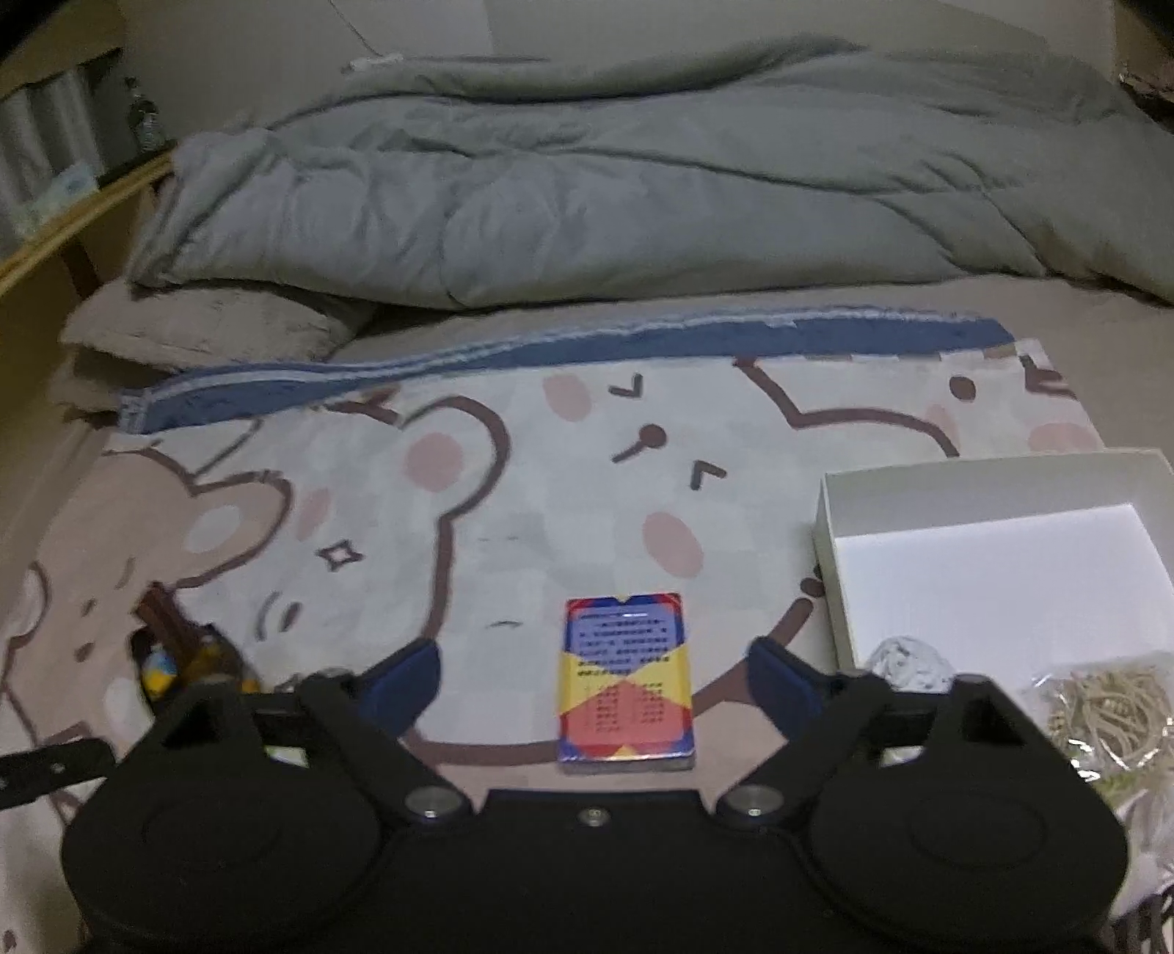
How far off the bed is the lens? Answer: Around 26.5 cm.
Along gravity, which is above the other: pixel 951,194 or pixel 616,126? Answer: Pixel 616,126.
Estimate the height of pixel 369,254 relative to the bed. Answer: Around 5.5 cm.
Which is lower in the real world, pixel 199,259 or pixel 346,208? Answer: Pixel 346,208.
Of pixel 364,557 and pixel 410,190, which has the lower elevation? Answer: Pixel 364,557.
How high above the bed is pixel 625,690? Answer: Around 2.3 cm.
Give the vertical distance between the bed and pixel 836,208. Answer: Around 3.0 cm.
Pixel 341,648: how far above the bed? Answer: Around 0.0 cm.
